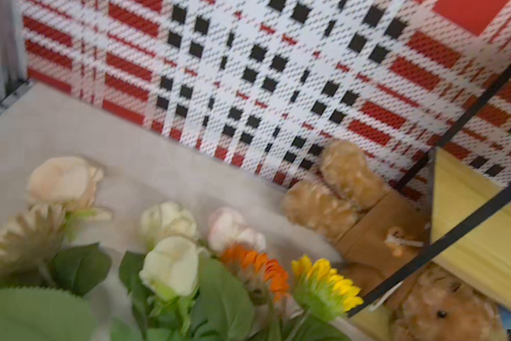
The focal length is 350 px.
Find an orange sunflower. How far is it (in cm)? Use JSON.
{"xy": [255, 268], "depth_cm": 38.5}
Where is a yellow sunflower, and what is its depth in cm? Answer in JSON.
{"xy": [325, 292], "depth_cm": 38.7}
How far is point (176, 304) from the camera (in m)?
0.359
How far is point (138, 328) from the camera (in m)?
0.365
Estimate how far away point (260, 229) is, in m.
0.518
